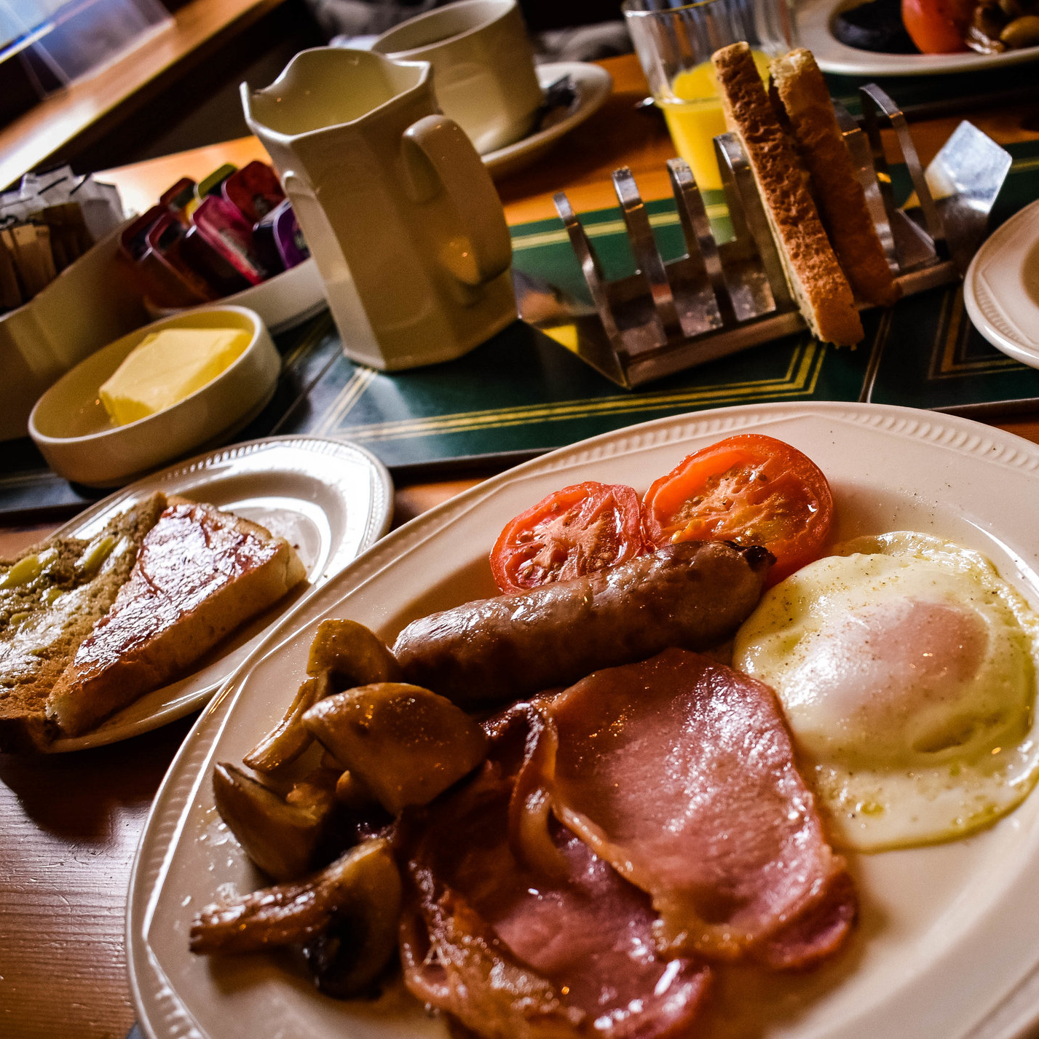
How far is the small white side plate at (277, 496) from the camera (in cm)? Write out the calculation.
Edge pixels: (49, 751), (380, 462)
True span ≈ 17.5 cm
Span in the image = √((380 - 49)² + (751 - 462)²) = 439 px
Focal length ≈ 1330 px
Distance = focal length · true span / span in the image = 1330 · 17.5 / 439 = 53.0 cm
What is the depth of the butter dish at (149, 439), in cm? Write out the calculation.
Edge pixels: (40, 452), (269, 335)
True span ≈ 11.4 cm
Span in the image = √((269 - 40)² + (452 - 335)²) = 257 px
Distance = focal length · true span / span in the image = 1330 · 11.4 / 257 = 59.0 cm
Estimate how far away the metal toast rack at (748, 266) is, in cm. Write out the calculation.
Edge pixels: (518, 316), (1005, 151)
True span ≈ 21.1 cm
Span in the image = √((1005 - 518)² + (316 - 151)²) = 514 px
Distance = focal length · true span / span in the image = 1330 · 21.1 / 514 = 54.6 cm
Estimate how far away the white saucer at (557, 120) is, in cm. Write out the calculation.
Edge pixels: (489, 173), (598, 64)
True span ≈ 8.8 cm
Span in the image = √((598 - 489)² + (173 - 64)²) = 154 px
Distance = focal length · true span / span in the image = 1330 · 8.8 / 154 = 76.0 cm
